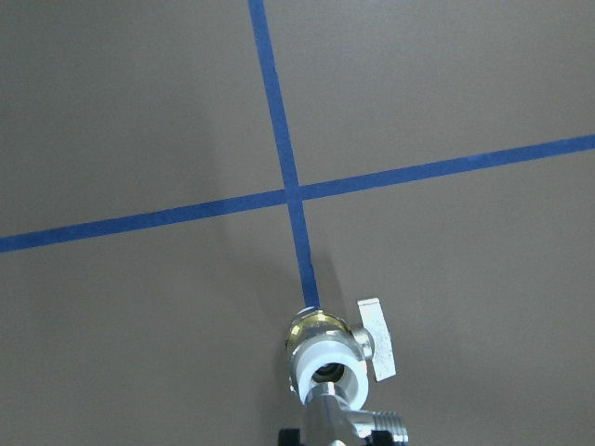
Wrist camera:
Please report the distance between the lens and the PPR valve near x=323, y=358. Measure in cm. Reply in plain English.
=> The estimated depth of the PPR valve near x=323, y=358 from the camera is 21.1cm.
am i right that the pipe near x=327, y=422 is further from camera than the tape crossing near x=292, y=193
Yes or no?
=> No
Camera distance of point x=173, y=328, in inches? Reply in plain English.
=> The distance from the camera to point x=173, y=328 is 11.4in.
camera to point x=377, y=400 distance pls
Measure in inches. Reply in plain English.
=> From where the picture was taken, point x=377, y=400 is about 11.8in away.
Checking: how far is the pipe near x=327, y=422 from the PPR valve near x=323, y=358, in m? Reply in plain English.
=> The straight-line distance between the pipe near x=327, y=422 and the PPR valve near x=323, y=358 is 0.051m.
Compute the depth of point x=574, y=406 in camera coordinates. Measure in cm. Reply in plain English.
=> Seen from the camera, point x=574, y=406 lies at a depth of 30.4cm.
